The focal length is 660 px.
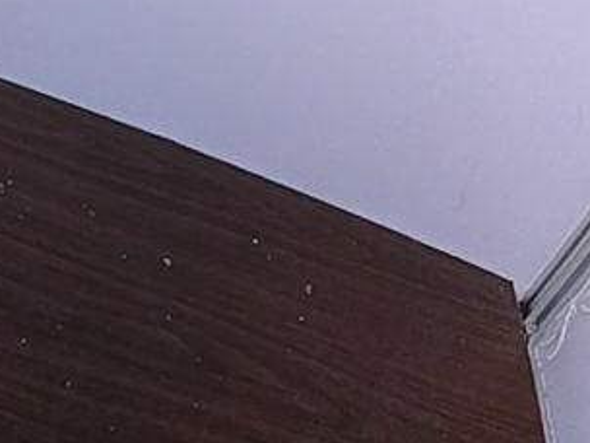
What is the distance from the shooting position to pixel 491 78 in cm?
54.9

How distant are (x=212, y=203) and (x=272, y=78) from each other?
0.121m

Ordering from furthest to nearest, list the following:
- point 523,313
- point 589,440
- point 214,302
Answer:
1. point 523,313
2. point 589,440
3. point 214,302

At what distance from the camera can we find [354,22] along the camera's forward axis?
1.746ft

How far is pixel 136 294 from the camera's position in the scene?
0.434 metres

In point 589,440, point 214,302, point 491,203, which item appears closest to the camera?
point 214,302

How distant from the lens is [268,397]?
412 mm

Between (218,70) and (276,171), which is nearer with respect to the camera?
(218,70)

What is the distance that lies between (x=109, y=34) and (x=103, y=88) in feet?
0.177

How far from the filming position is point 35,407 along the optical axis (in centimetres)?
33.5

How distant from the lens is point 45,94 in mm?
578

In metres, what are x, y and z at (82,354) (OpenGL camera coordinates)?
(-0.128, -0.080, -0.377)

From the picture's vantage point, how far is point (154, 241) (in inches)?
19.04

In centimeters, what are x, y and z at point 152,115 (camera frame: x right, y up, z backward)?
(-13.0, 9.8, -59.3)

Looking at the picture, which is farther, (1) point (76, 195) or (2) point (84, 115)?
(2) point (84, 115)

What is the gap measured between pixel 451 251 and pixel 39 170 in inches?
15.60

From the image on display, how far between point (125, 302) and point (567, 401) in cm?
42.0

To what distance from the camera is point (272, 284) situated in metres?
0.499

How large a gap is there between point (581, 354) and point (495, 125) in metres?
0.232

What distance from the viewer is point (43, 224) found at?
44.8cm

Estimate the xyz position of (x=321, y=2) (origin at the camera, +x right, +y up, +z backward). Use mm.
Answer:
(24, 180, -526)

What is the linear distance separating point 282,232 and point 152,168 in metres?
0.124

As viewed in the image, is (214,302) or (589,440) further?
(589,440)
